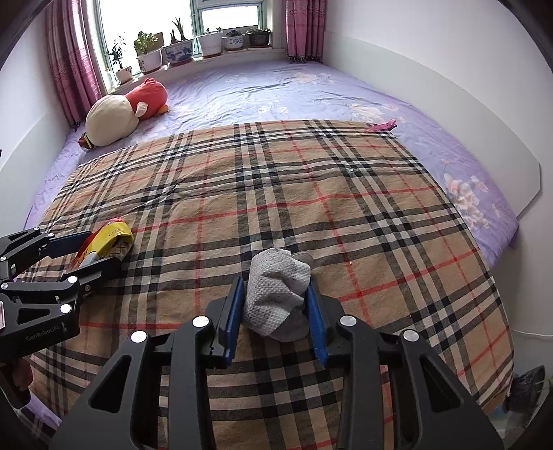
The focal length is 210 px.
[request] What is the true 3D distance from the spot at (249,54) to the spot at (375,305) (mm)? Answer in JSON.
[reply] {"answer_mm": 1857}
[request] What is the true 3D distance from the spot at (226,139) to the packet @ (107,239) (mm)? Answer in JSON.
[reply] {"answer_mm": 191}
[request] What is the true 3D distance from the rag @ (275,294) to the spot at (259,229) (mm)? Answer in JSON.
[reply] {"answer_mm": 66}
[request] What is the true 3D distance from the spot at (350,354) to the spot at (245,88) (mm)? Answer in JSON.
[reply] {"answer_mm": 1316}
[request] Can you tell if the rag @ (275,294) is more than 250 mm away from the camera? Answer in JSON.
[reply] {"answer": false}
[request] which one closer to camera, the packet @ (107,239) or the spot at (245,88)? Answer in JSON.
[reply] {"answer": "packet @ (107,239)"}
